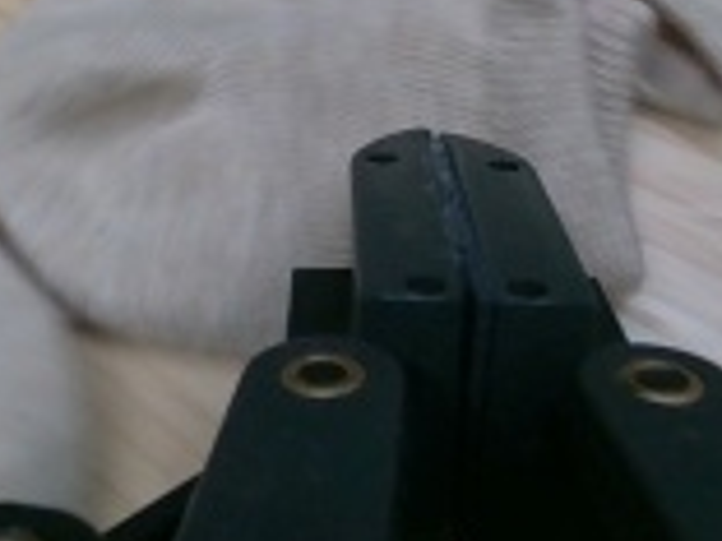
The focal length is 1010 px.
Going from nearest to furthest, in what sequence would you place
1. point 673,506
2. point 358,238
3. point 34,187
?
point 673,506 → point 358,238 → point 34,187

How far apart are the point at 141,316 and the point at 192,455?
1.8 cm

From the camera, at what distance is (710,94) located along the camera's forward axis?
0.410 ft

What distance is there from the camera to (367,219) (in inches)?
3.39

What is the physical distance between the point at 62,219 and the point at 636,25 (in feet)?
0.242

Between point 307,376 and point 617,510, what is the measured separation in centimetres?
2.3

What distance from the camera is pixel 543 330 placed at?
75mm

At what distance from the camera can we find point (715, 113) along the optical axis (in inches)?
4.89

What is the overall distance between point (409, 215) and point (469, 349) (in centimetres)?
1.5

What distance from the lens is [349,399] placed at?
6.8cm

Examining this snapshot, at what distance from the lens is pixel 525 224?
86mm

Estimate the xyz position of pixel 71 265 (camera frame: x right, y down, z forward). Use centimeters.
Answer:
(-3.0, -0.1, 10.6)

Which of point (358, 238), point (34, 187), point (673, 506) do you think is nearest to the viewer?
point (673, 506)

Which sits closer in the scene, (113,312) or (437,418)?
(437,418)

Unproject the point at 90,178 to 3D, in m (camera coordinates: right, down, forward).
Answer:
(-0.027, -0.009, 0.101)

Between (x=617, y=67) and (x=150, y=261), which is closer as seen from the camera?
(x=150, y=261)

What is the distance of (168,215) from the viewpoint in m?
0.100

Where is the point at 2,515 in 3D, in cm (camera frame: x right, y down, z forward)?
(-2.2, 1.5, 6.3)

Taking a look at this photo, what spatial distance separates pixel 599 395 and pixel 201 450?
53 mm

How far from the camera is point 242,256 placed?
0.098 metres

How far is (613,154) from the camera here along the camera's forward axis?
0.116 metres

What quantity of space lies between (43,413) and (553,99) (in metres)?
0.063

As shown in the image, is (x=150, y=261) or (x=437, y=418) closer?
(x=437, y=418)
